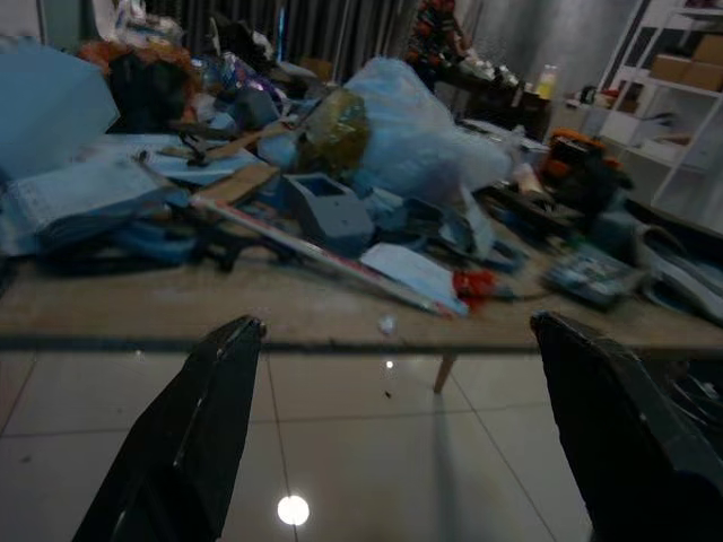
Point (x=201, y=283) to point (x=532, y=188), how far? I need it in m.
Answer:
0.449
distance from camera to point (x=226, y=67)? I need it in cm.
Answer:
59.0
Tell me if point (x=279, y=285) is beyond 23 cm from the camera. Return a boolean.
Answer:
true
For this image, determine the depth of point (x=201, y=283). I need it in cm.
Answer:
28.2
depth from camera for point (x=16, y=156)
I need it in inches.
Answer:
11.6
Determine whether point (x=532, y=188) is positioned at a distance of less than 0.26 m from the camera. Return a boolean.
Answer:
false
